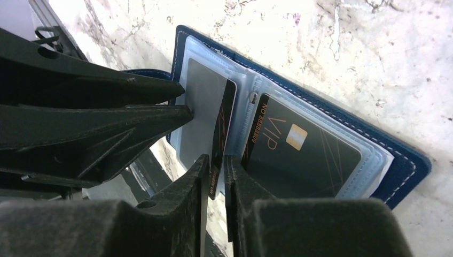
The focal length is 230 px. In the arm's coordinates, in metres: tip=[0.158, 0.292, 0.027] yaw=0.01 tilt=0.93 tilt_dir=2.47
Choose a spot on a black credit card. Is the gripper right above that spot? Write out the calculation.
Black credit card: pixel (225, 111)
Where the gripper would land: (217, 158)
Error right in the image ~ 0.005 m
Error up in the image ~ 0.032 m
Image right, in the arm's axes = (cos(yaw), sin(yaw)) = (cos(0.01), sin(0.01)) = (1.000, 0.010)
Image up, in the arm's axes = (-sin(yaw), cos(yaw)) = (-0.010, 1.000)
Move = error right * image right + error up * image up = 0.005 * (1.000, 0.010) + 0.032 * (-0.010, 1.000) = (0.005, 0.032) m
Goal = tip + move = (0.158, 0.292) + (0.005, 0.032) = (0.163, 0.324) m
Distance to move = sqrt(0.005**2 + 0.032**2) = 0.032 m
Lined up (within 0.02 m)? 0.032 >= 0.02, so no
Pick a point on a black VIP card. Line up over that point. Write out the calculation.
Black VIP card: pixel (301, 163)
Where the gripper would land: (217, 158)
Error right in the image ~ 0.054 m
Error up in the image ~ 0.015 m (measured parallel to the ground, though from here the point appears below the landing spot)
Image right, in the arm's axes = (cos(yaw), sin(yaw)) = (cos(0.01), sin(0.01)) = (1.000, 0.010)
Image up, in the arm's axes = (-sin(yaw), cos(yaw)) = (-0.010, 1.000)
Move = error right * image right + error up * image up = 0.054 * (1.000, 0.010) + 0.015 * (-0.010, 1.000) = (0.054, 0.016) m
Goal = tip + move = (0.158, 0.292) + (0.054, 0.016) = (0.212, 0.308) m
Distance to move = sqrt(0.054**2 + 0.016**2) = 0.056 m
Lined up already (within 0.02 m)? 0.056 >= 0.02, so no
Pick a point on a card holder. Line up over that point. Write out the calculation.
Card holder: pixel (409, 168)
Where the gripper would land: (217, 158)
Error right in the image ~ 0.094 m
Error up in the image ~ 0.026 m (measured parallel to the ground, though from here the point appears below the landing spot)
Image right, in the arm's axes = (cos(yaw), sin(yaw)) = (cos(0.01), sin(0.01)) = (1.000, 0.010)
Image up, in the arm's axes = (-sin(yaw), cos(yaw)) = (-0.010, 1.000)
Move = error right * image right + error up * image up = 0.094 * (1.000, 0.010) + 0.026 * (-0.010, 1.000) = (0.094, 0.027) m
Goal = tip + move = (0.158, 0.292) + (0.094, 0.027) = (0.252, 0.319) m
Distance to move = sqrt(0.094**2 + 0.027**2) = 0.098 m
Lined up already (within 0.02 m)? 0.098 >= 0.02, so no
